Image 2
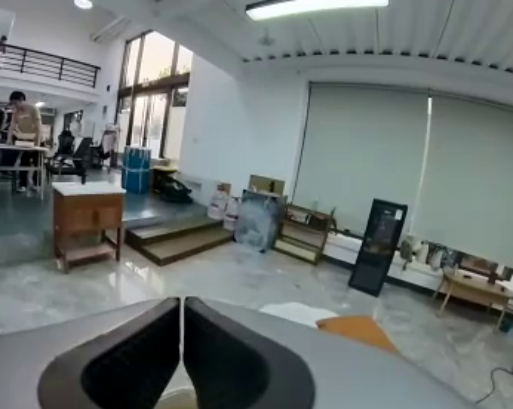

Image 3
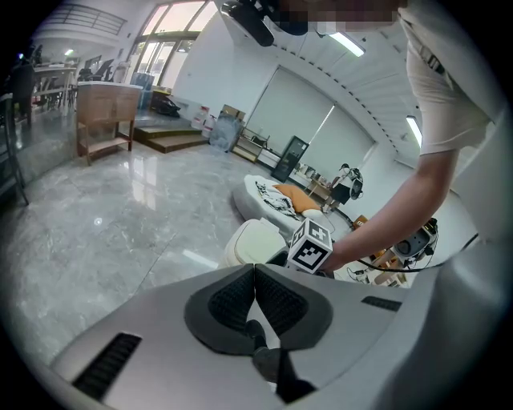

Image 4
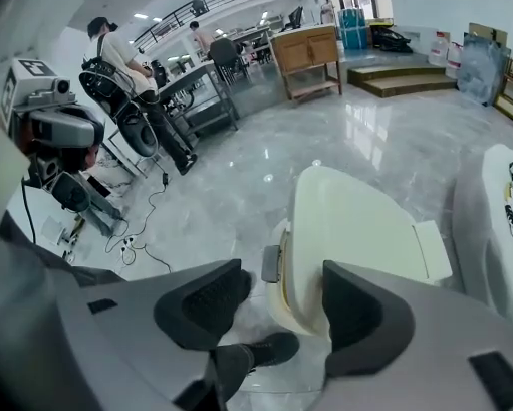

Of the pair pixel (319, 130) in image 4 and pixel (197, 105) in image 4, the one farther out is pixel (197, 105) in image 4.
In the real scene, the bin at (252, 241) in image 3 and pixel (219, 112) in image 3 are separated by 340 cm, point to point.
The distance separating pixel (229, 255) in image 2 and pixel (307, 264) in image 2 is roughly 109 cm.
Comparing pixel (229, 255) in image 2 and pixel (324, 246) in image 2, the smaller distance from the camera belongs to pixel (229, 255) in image 2.
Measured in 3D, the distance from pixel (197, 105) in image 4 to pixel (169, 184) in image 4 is 91 cm.
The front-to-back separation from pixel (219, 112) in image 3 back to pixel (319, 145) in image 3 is 39 cm.
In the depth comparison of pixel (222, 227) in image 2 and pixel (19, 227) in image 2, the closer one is pixel (19, 227) in image 2.
